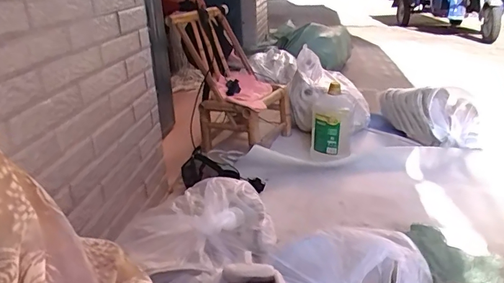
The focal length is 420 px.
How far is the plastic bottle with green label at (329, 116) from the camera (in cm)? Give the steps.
Edge pixels: (333, 81), (329, 160)
Physical size ≈ 32.7 cm
Apparent size = √((333 - 329)² + (160 - 81)²) = 79 px
Distance from the camera = focal length · physical size / apparent size = 420 · 32.7 / 79 = 173.8 cm
